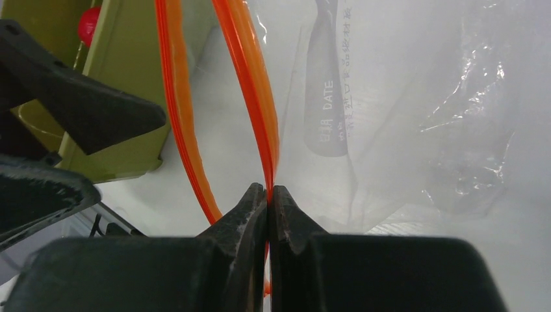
- sensor-to-point (125, 137) distance: 20 cm
- distance from point (114, 160) to point (33, 223): 30 cm
- farther one between point (443, 140) and point (33, 223): point (443, 140)
- relative depth point (51, 188) wrt point (188, 259): 8 cm
- distance point (51, 188) to point (188, 259): 12 cm
- further back: point (114, 160) or point (391, 151): point (114, 160)
